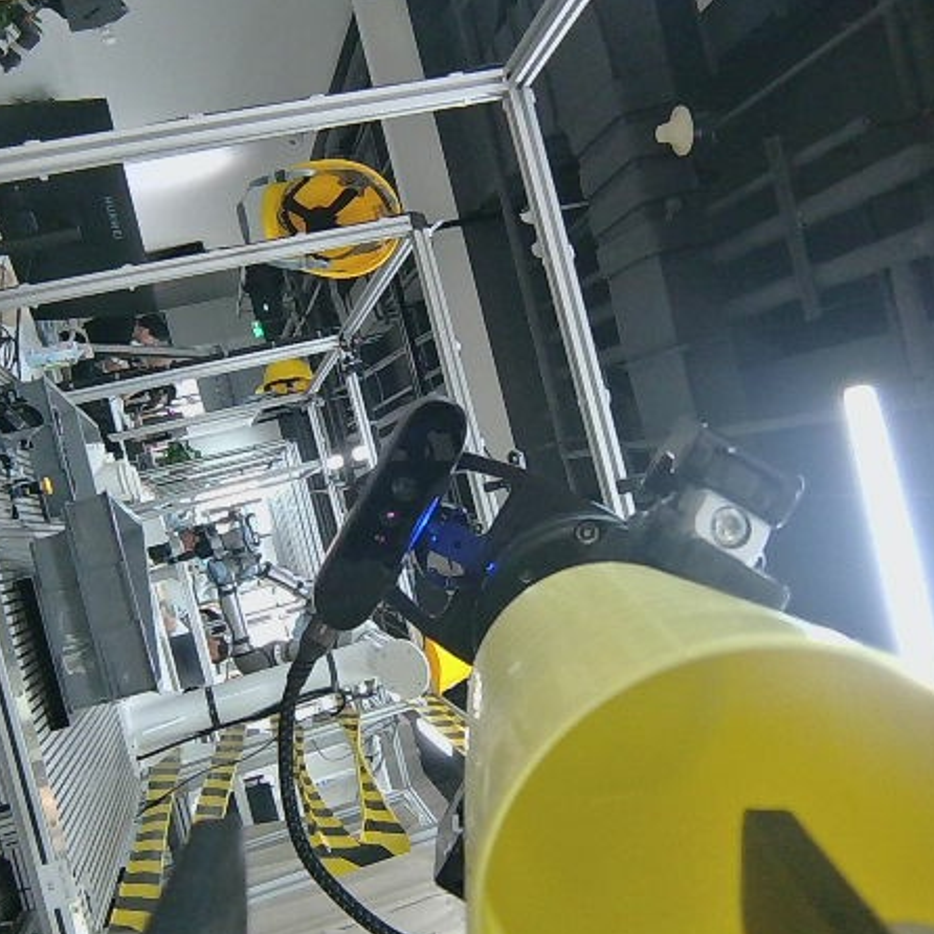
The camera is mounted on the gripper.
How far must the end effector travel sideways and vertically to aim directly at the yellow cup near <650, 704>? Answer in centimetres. Right 3.5 cm, up 1.0 cm.
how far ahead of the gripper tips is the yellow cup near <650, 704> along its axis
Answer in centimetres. 4.2 cm.
